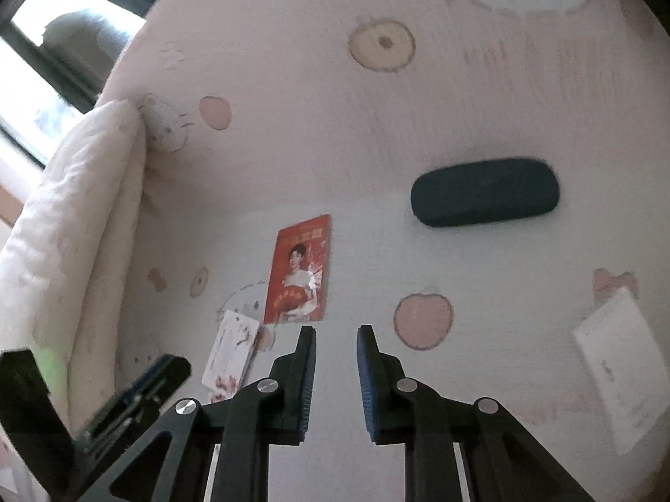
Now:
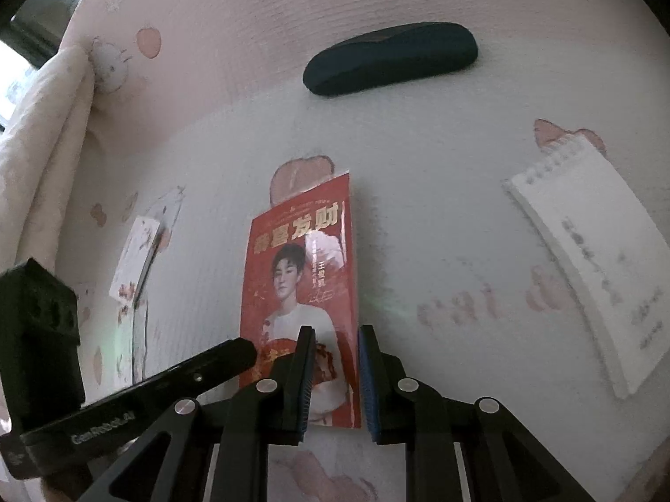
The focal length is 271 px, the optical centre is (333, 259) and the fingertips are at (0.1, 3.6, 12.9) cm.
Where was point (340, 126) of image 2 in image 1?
[448, 264]
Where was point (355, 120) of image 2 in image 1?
[461, 259]
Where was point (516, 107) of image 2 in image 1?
[583, 255]
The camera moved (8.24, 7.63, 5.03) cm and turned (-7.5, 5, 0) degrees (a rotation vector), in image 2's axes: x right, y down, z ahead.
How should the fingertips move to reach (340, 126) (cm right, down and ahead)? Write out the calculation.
In image 1: (448, 264)
Lens distortion: too large to triangulate
Depth ~ 19.0 cm
Right of the camera ~ 0.5 cm
Down from the camera ~ -10.2 cm
Offset = (right, down, depth) - fingertips = (0.5, -10.2, 19.0) - (0.1, 3.6, 12.9) = (0.4, -13.8, 6.1) cm
Is that point where the fingertips would close? no
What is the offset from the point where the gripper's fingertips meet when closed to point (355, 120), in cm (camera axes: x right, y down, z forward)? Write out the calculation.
In image 1: (461, 259)
Lens distortion: too large to triangulate
Depth ~ 18.5 cm
Right of the camera ~ 1.7 cm
Down from the camera ~ -10.5 cm
Offset = (right, down, depth) - fingertips = (1.7, -10.5, 18.5) - (0.1, 3.6, 12.9) = (1.6, -14.1, 5.6) cm
Is that point where the fingertips would close? no
